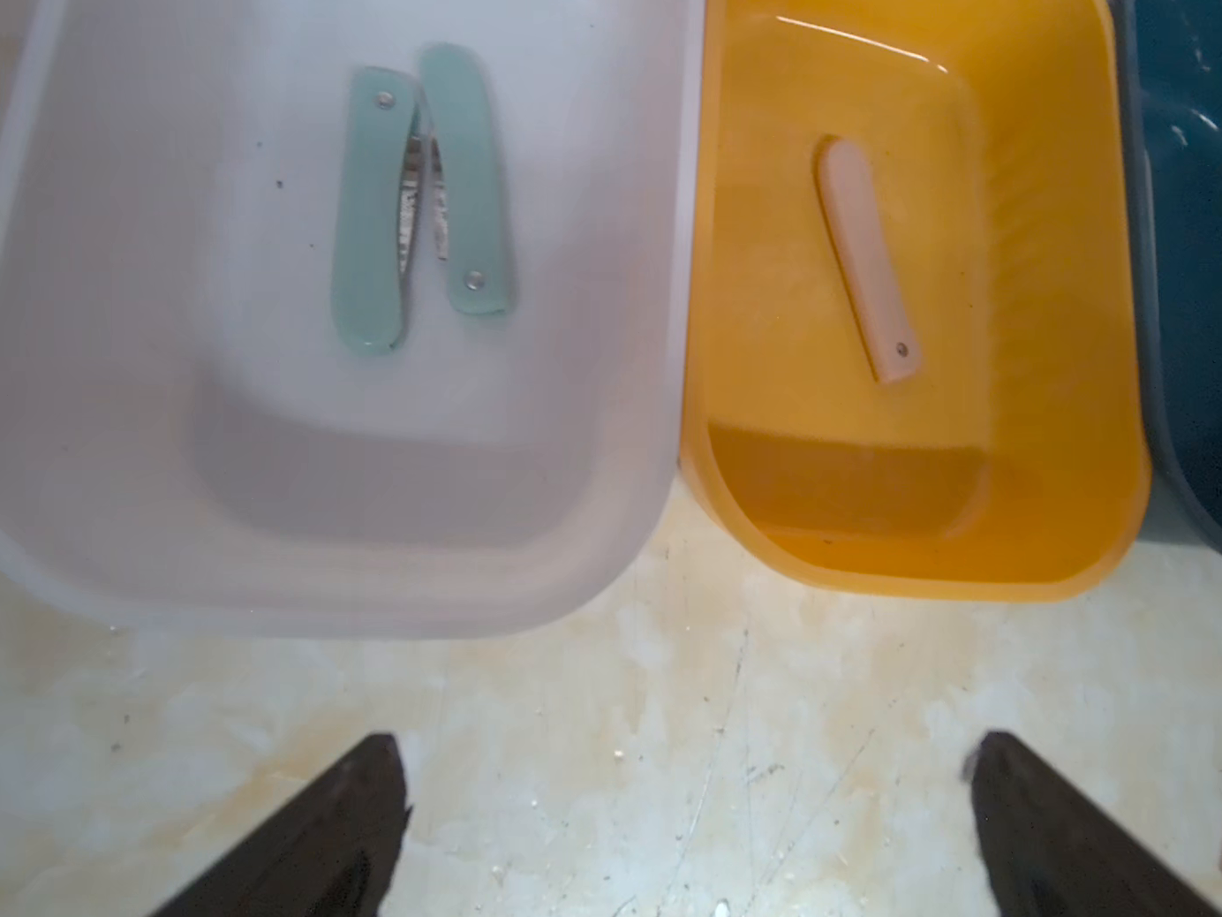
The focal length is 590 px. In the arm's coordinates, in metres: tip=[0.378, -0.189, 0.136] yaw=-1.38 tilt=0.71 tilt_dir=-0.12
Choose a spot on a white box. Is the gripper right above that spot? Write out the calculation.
White box: pixel (104, 318)
Where the gripper would land: (591, 652)
Gap right in the picture ≈ -0.134 m
Gap up in the picture ≈ 0.087 m
Picture right, in the arm's axes = (cos(yaw), sin(yaw)) = (cos(-1.38), sin(-1.38)) = (0.190, -0.982)
Picture up, in the arm's axes = (-sin(yaw), cos(yaw)) = (0.982, 0.190)
Move = gap right × picture right + gap up × picture up = -0.134 × (0.190, -0.982) + 0.087 × (0.982, 0.190) = (0.060, 0.148) m
Target = tip + move = (0.378, -0.189) + (0.060, 0.148) = (0.438, -0.041) m
Distance to move = √(0.060² + 0.148²) = 0.160 m
Lined up (within 0.02 m)? 0.160 ≥ 0.02, so no
